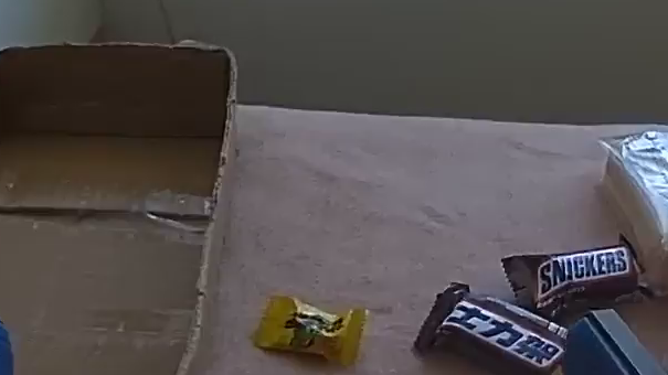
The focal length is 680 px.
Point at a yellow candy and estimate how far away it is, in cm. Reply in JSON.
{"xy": [310, 330], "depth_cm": 29.3}
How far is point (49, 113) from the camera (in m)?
0.422
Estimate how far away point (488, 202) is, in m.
0.379
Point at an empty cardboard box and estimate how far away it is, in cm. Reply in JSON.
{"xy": [38, 261], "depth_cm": 33.0}
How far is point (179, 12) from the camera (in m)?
0.837
